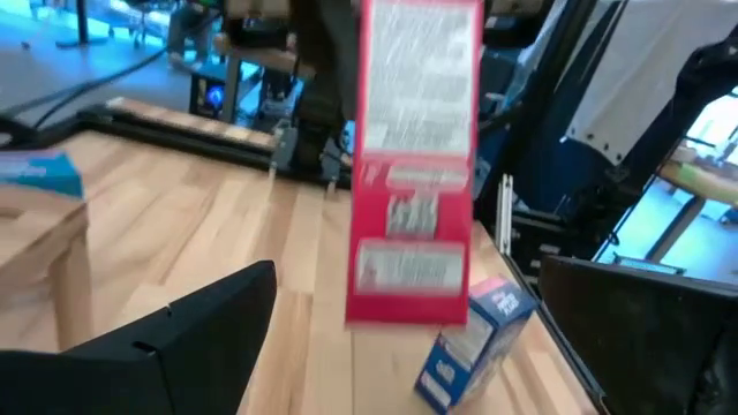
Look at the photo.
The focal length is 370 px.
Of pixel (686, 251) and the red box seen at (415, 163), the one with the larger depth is pixel (686, 251).
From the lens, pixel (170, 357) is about 2.4 in away.
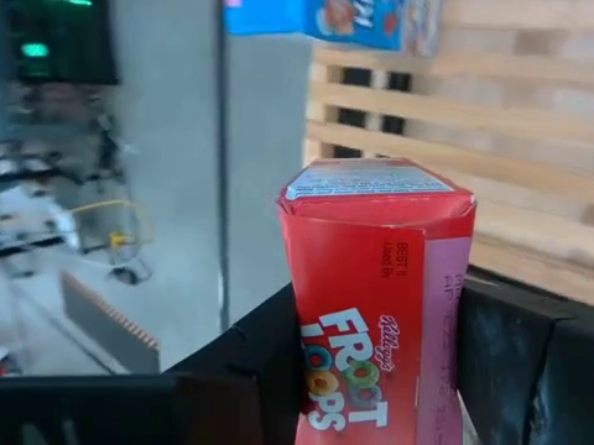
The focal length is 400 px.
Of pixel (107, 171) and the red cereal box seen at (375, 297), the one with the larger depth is pixel (107, 171).
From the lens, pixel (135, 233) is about 120.8 in away.
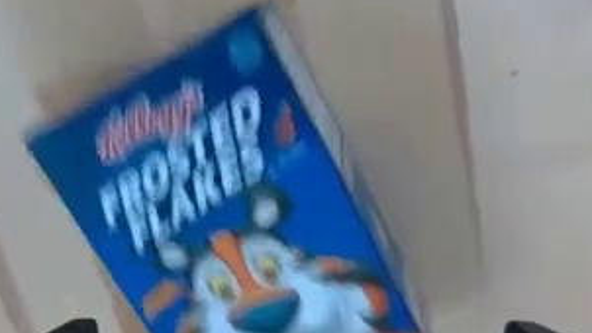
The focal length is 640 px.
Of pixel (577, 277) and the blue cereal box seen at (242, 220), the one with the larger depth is pixel (577, 277).
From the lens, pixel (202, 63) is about 5.8 in away.
